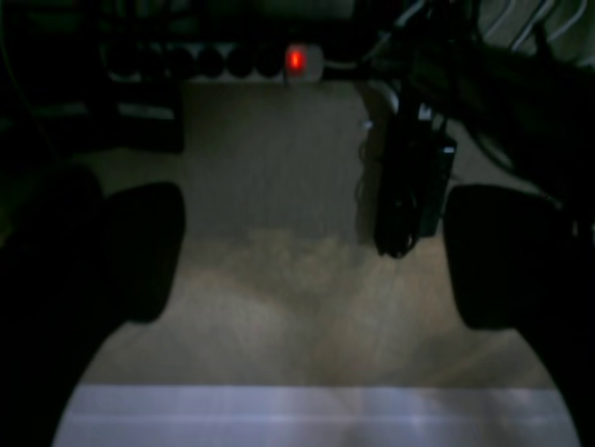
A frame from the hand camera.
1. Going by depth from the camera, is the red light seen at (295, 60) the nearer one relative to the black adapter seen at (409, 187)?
Yes.
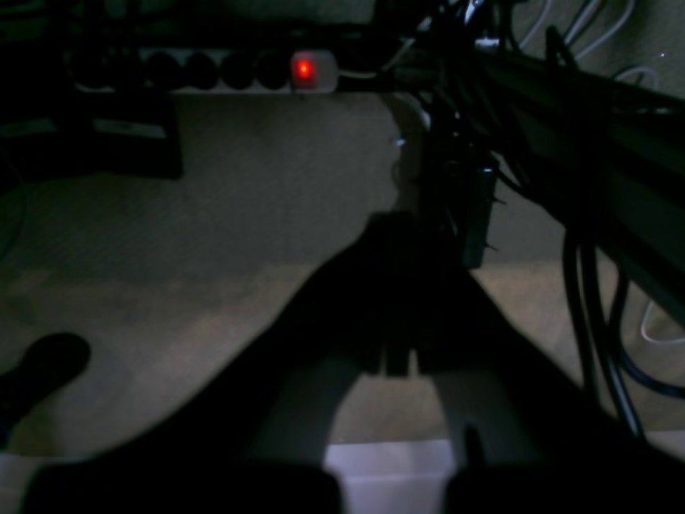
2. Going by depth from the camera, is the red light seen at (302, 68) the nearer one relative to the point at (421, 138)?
Yes.
